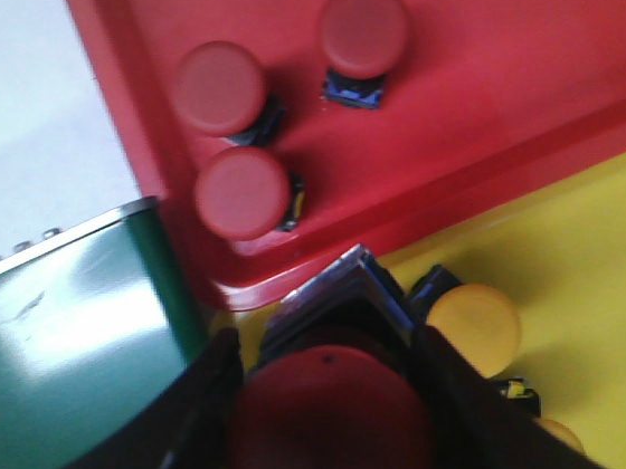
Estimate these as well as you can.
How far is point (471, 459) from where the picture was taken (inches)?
3.1
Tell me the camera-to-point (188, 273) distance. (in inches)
10.6
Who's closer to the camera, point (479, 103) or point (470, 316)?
point (470, 316)
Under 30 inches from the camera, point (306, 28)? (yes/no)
Yes.
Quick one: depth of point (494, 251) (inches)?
11.6
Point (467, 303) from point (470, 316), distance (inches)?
0.2
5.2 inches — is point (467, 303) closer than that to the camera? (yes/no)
No.
